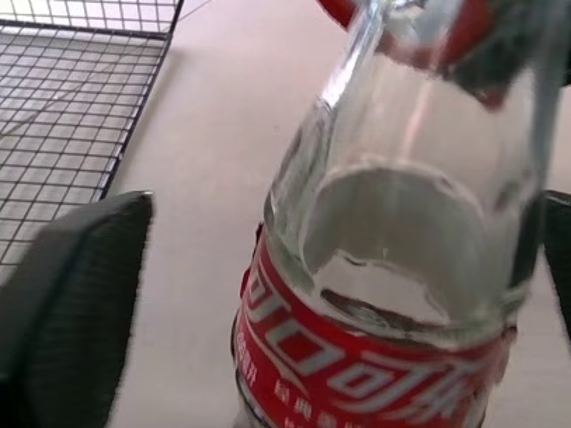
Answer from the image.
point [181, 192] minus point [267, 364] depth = 161 mm
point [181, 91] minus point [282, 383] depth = 233 mm
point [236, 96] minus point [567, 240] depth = 241 mm
